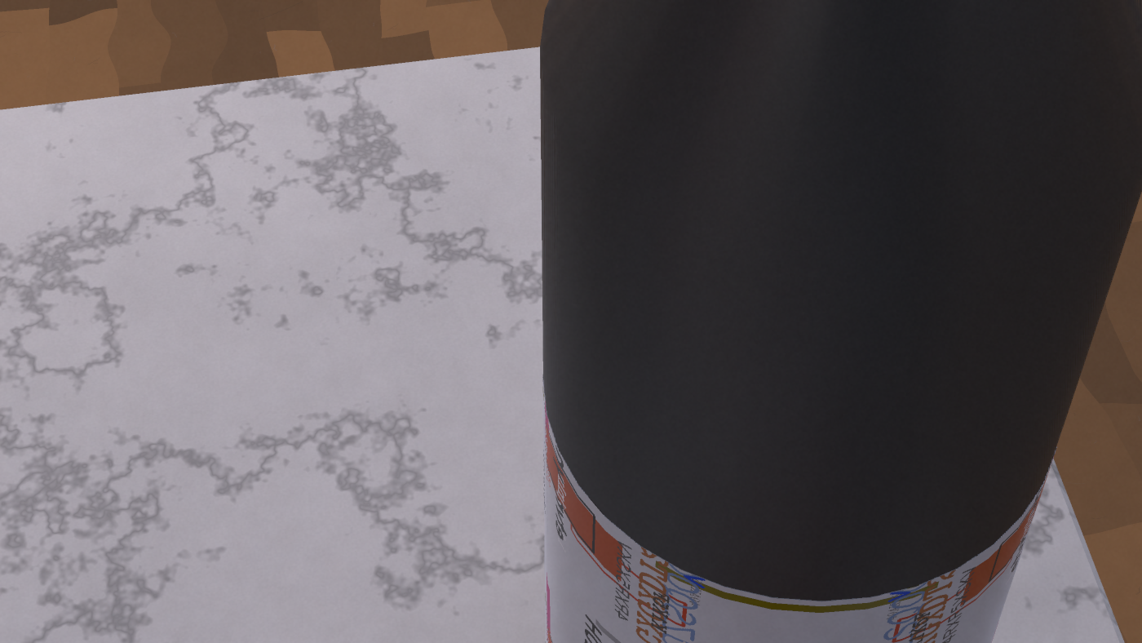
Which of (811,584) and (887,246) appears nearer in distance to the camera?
(887,246)

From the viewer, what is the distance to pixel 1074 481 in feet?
4.268

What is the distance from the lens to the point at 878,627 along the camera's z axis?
329 millimetres

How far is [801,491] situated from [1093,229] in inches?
2.32

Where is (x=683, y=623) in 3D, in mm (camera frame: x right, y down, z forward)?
(19, 50, 336)

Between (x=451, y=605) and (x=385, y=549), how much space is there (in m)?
0.023

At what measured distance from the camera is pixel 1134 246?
142.4 centimetres

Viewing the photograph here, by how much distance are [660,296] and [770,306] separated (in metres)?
0.017

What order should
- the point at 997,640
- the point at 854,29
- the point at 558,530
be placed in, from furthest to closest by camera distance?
the point at 997,640 > the point at 558,530 > the point at 854,29

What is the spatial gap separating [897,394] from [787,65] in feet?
0.174

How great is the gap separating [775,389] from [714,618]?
6.5cm

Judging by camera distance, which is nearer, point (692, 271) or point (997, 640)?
point (692, 271)

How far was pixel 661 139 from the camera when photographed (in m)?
0.263

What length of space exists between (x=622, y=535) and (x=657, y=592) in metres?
0.012

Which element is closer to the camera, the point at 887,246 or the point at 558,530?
the point at 887,246

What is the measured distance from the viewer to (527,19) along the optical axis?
1.564m

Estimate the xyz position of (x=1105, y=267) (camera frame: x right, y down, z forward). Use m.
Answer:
(0.075, -0.008, 0.283)

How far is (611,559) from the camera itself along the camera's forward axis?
0.338 metres

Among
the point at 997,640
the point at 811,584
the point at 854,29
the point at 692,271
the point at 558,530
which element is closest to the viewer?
the point at 854,29

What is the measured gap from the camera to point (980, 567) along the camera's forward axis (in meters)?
0.330

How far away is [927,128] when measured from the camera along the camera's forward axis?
25.1cm

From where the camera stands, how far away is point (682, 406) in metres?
0.291

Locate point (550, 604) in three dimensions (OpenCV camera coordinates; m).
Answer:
(-0.004, 0.054, 0.388)
